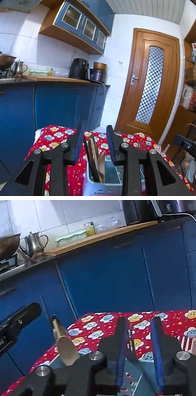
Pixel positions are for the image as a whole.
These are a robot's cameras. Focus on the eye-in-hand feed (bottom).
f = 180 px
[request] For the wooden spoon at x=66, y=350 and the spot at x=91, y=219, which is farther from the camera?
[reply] spot at x=91, y=219
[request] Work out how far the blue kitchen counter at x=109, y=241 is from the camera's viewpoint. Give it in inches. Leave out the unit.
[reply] 32.5
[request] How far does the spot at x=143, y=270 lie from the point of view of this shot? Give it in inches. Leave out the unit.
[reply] 37.9
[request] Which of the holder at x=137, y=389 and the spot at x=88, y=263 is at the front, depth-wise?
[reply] holder at x=137, y=389
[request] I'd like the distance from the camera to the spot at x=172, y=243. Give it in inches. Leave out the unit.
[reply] 40.2
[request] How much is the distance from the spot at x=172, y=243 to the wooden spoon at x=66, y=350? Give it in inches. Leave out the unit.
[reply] 40.2
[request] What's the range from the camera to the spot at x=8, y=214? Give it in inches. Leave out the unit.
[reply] 39.7
